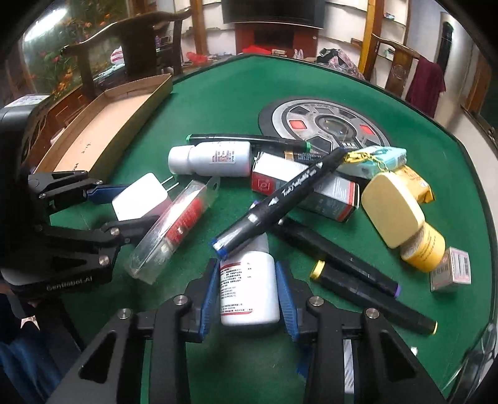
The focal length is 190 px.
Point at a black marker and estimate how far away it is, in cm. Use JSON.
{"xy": [280, 199], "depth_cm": 12.1}
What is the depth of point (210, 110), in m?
0.274
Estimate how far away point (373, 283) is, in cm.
11.4
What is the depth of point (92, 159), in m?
0.220
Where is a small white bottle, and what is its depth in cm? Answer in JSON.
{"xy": [249, 289], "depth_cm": 10.1}
